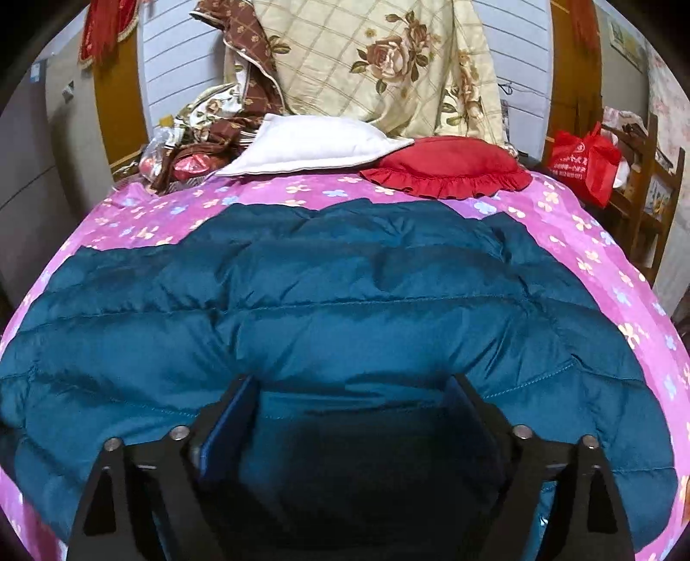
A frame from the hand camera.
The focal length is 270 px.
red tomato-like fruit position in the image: No red tomato-like fruit in view
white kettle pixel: White kettle not visible
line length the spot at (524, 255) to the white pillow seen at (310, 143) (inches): 20.2
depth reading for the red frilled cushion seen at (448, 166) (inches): 16.9
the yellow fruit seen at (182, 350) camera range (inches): Not in this picture
